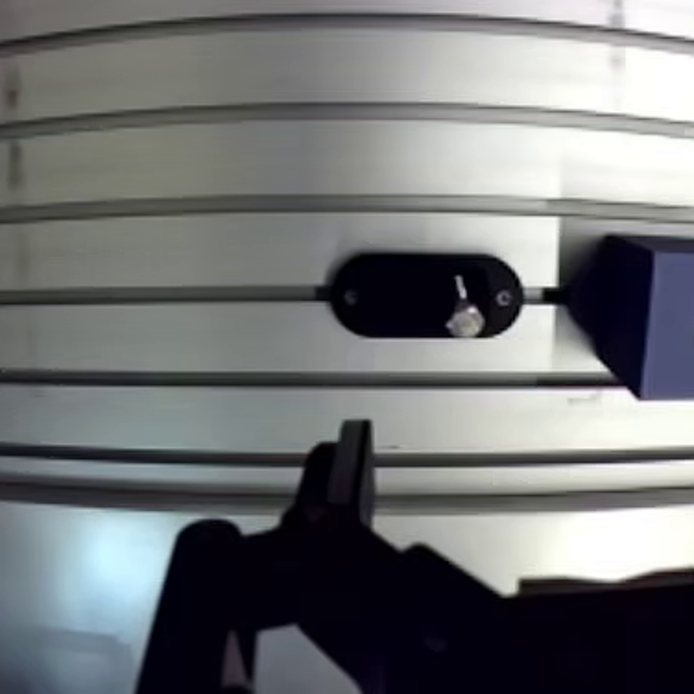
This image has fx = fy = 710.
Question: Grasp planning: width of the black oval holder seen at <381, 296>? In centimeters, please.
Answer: 4.4cm or so.

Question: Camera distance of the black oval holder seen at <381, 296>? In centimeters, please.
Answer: It's 37.3cm away.

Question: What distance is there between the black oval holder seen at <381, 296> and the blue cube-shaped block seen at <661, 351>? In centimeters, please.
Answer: It's about 14.7cm.

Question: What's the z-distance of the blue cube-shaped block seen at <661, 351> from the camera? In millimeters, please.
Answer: Estimated at 335mm.

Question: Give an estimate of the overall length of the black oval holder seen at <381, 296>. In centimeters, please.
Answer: That's around 10.8cm.

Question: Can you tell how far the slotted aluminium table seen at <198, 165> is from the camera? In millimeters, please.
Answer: It's about 362mm away.

